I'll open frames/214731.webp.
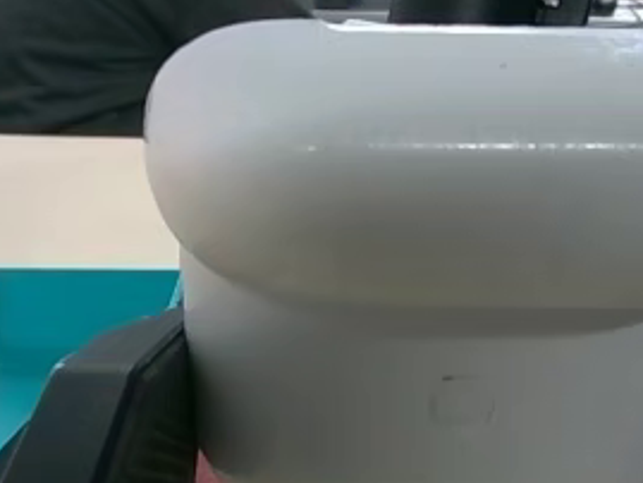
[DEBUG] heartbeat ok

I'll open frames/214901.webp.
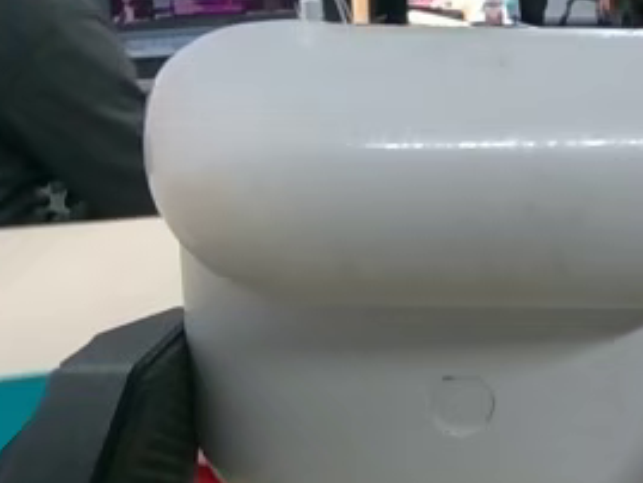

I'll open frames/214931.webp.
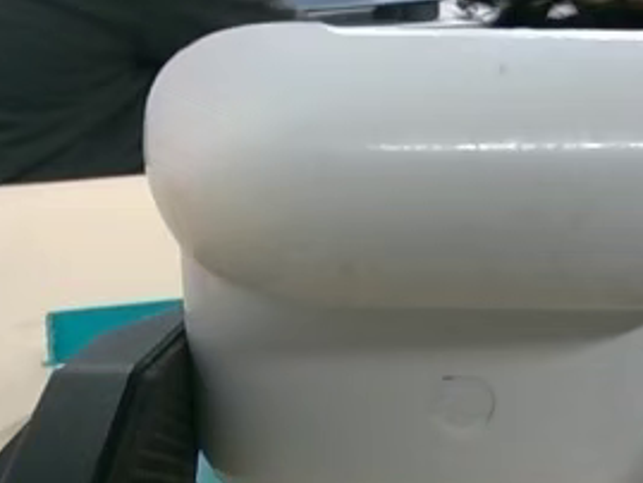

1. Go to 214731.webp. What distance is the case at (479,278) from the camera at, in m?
about 0.074 m
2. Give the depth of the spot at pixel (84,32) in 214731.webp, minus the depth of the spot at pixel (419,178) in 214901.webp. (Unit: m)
0.865 m
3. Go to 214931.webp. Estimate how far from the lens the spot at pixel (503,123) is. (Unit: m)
about 0.073 m
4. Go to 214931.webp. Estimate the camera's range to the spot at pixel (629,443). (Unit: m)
about 0.084 m
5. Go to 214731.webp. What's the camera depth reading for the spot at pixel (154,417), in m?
about 0.080 m
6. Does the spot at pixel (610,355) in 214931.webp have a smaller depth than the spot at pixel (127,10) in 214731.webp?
yes
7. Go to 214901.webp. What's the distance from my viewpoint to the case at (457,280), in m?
about 0.075 m
